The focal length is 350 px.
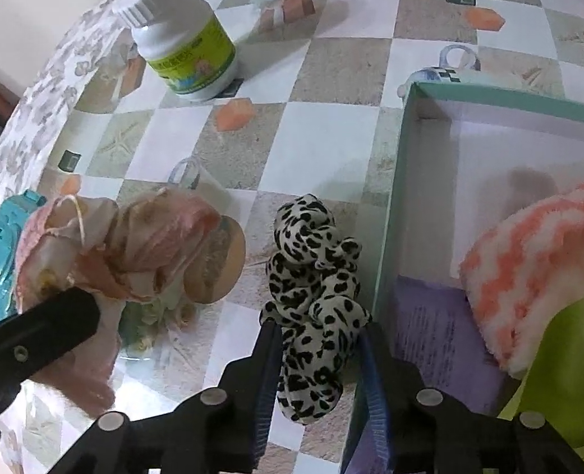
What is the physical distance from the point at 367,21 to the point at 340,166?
13.3 cm

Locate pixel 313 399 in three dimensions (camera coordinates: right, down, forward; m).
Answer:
(0.007, 0.059, 0.114)

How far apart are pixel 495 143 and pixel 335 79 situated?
0.110 metres

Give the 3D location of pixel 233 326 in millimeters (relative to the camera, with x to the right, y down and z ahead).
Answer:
(-32, 48, 179)

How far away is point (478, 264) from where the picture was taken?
0.397 ft

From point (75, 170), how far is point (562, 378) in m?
0.369

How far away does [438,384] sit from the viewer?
4.62 inches

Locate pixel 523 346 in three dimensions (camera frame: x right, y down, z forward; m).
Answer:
(0.080, 0.038, 0.096)

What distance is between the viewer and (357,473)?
0.106m

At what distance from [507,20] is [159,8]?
24.3cm

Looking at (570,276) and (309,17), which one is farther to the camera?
(309,17)

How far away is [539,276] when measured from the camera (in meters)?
0.100

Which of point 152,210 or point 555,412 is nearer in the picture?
point 555,412

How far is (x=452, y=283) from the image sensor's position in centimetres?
14.7

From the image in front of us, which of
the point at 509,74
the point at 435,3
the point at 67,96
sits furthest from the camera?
the point at 67,96

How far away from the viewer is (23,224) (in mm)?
141

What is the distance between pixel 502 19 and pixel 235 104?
213 millimetres

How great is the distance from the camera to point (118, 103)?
11.30 inches

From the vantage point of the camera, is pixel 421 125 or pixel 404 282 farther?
pixel 421 125

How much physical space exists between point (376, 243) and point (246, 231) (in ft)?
0.241

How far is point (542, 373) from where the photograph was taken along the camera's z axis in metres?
0.086

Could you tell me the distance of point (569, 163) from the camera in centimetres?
14.1

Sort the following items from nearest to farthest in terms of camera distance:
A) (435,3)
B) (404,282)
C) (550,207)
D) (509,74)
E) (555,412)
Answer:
(555,412)
(550,207)
(404,282)
(509,74)
(435,3)
